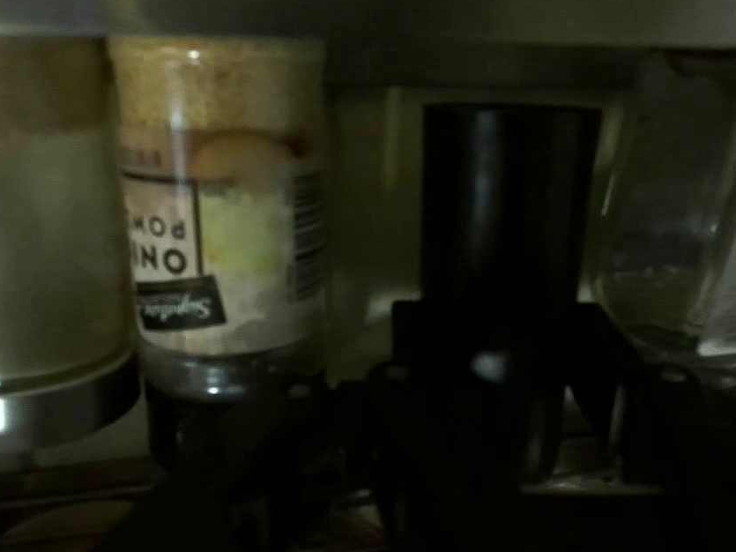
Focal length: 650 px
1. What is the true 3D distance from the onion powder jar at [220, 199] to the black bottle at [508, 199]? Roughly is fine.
About 2 in.
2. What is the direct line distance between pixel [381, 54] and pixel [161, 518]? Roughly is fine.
~5 in
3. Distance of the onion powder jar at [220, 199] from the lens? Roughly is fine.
5 in.
